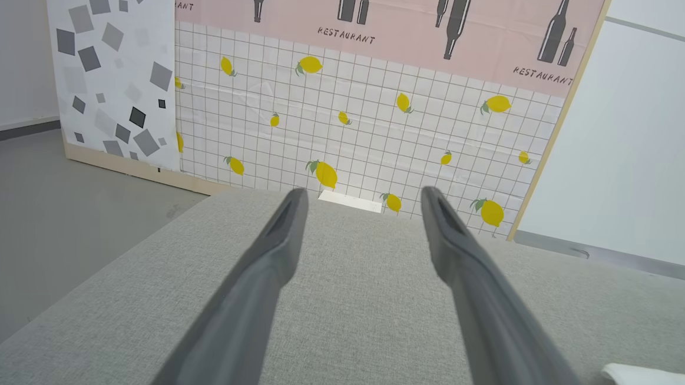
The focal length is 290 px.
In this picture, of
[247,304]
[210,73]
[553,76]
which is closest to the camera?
[247,304]

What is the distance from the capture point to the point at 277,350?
25.3cm

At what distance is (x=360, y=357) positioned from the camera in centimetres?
25.6

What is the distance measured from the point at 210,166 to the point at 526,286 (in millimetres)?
1074

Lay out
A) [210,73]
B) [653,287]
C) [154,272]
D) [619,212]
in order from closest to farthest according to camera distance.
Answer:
[154,272] < [653,287] < [210,73] < [619,212]

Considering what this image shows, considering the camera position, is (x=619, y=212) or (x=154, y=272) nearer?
(x=154, y=272)

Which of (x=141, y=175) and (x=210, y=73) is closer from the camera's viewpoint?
(x=210, y=73)

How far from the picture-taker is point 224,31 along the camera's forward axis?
0.89 meters

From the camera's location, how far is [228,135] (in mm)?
1038

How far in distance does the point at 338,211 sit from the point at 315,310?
0.730ft

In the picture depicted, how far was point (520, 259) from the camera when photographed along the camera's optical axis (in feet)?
1.43

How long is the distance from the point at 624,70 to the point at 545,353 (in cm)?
132.0

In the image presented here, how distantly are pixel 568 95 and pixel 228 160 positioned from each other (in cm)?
114.2

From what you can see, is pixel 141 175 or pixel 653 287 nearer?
pixel 653 287

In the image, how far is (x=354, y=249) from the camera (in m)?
0.39

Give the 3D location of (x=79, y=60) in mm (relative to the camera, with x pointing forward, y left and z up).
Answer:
(1031, 989, 492)

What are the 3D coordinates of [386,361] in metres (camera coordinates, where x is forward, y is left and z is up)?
(0.255, -0.038, -0.147)

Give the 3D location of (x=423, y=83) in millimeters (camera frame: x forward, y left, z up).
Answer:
(849, -246, 337)

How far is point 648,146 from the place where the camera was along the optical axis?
960mm

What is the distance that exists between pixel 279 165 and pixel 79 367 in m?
0.86

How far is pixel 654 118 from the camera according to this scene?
3.020 feet

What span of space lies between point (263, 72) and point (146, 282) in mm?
783

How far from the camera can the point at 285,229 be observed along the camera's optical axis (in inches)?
3.41
